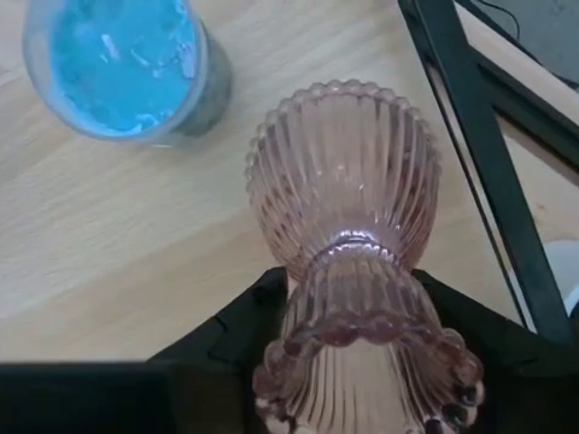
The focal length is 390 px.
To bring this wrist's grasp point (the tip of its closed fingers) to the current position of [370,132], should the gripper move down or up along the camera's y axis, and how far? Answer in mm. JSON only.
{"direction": "up", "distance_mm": 40}

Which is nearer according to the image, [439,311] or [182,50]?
[439,311]

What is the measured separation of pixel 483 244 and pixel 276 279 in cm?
10.2

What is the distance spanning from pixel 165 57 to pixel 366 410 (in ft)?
0.363

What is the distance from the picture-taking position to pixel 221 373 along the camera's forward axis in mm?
53

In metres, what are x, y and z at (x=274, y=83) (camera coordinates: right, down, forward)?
(-0.006, -0.052, 0.154)

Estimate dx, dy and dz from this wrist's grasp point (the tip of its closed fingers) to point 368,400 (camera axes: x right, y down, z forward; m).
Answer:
(0.001, 0.020, -0.026)

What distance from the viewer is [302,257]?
96 mm

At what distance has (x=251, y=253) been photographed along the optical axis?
0.164 metres

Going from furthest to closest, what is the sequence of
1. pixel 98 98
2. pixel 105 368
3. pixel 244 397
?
pixel 98 98 → pixel 244 397 → pixel 105 368

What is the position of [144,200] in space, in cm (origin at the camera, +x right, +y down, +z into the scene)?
(-6.0, -0.7, 16.4)

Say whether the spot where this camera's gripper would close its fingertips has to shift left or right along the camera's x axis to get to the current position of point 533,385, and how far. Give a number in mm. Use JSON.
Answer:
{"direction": "right", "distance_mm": 17}

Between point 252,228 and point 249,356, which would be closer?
point 249,356

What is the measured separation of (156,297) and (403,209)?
0.388ft

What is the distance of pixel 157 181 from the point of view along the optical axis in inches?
6.41

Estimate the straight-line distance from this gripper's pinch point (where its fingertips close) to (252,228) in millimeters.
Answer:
64

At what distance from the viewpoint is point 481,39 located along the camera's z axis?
27.5 cm

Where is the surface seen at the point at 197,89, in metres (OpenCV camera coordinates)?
(-0.028, -0.039, 0.123)

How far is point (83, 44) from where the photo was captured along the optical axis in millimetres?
121

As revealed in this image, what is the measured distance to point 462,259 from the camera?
157 millimetres

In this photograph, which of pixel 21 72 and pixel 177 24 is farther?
pixel 21 72

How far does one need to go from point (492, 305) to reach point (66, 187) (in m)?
0.184

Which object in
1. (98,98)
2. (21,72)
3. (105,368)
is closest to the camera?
(105,368)

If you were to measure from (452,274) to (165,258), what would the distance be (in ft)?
0.393

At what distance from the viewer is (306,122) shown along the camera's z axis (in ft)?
0.333

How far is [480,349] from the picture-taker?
0.209 ft

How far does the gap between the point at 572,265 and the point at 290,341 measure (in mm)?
265
